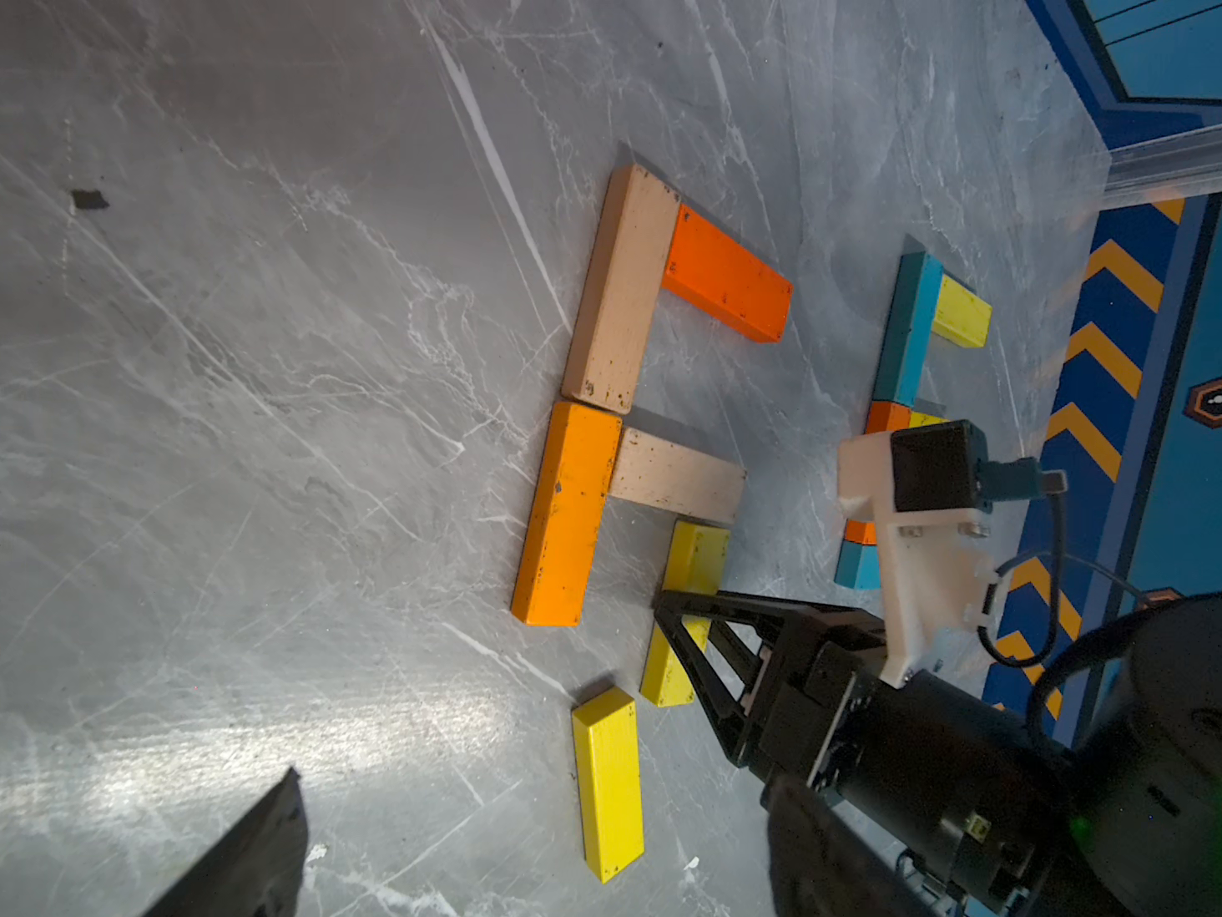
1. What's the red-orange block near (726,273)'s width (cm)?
3.5cm
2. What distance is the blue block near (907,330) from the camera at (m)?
0.364m
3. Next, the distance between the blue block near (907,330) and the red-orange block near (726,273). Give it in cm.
18.4cm
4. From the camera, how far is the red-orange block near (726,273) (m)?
0.260m
